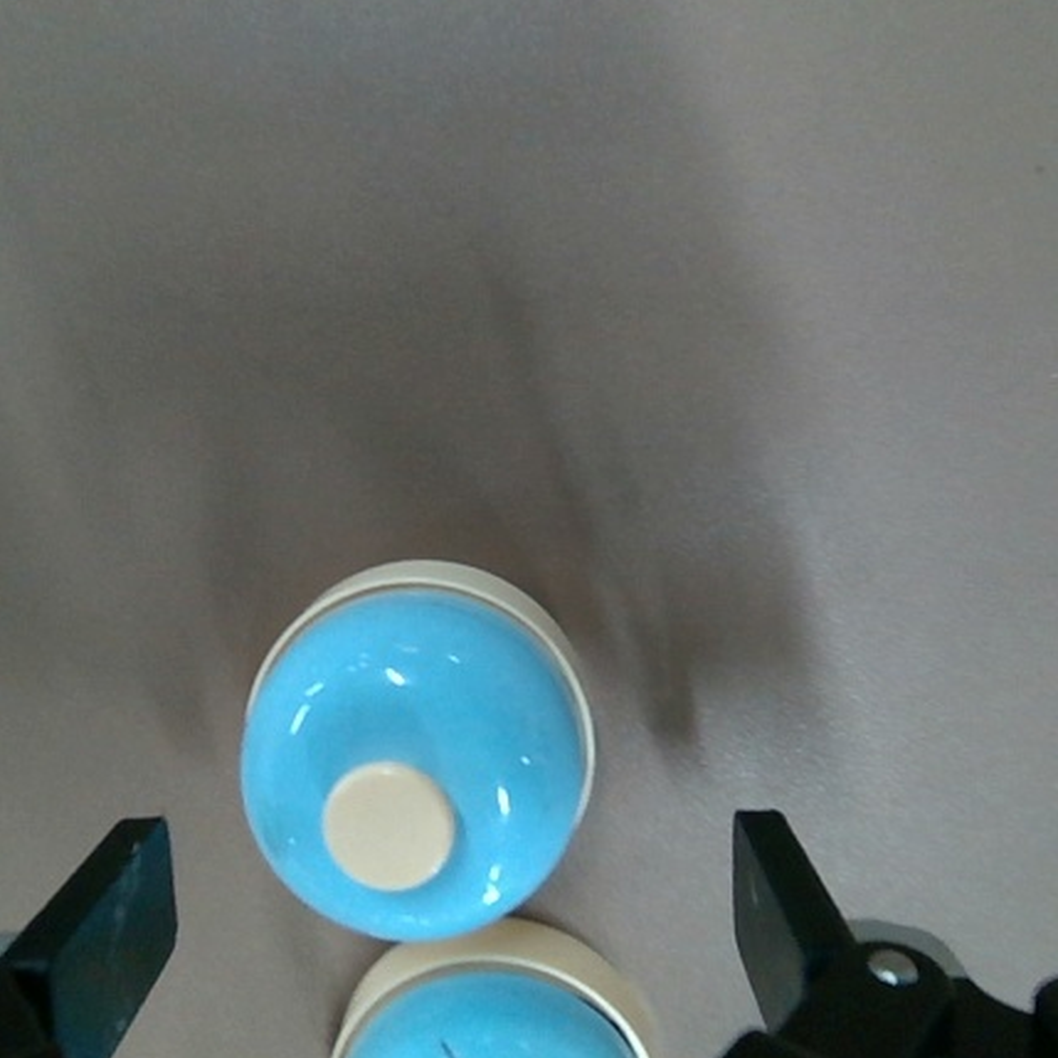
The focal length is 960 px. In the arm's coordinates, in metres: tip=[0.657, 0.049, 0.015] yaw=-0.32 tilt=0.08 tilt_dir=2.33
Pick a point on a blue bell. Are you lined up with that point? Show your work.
Blue bell: pixel (418, 753)
Going straight down, the gripper lands at: (453, 829)
Offset right in the picture ≈ -0.002 m
Offset up in the picture ≈ 0.020 m
Picture right, in the arm's axes = (cos(yaw), sin(yaw)) = (cos(-0.32), sin(-0.32)) = (0.949, -0.315)
Picture up, in the arm's axes = (-sin(yaw), cos(yaw)) = (0.315, 0.949)
Move = offset right × picture right + offset up × picture up = -0.002 × (0.949, -0.315) + 0.020 × (0.315, 0.949) = (0.004, 0.020) m
Target = tip + move = (0.657, 0.049) + (0.004, 0.020) = (0.661, 0.069) m
Length of the move = √(0.004² + 0.020²) = 0.02040 m
Lined up (within 0.02 m)? 0.02040 ≥ 0.02, so no
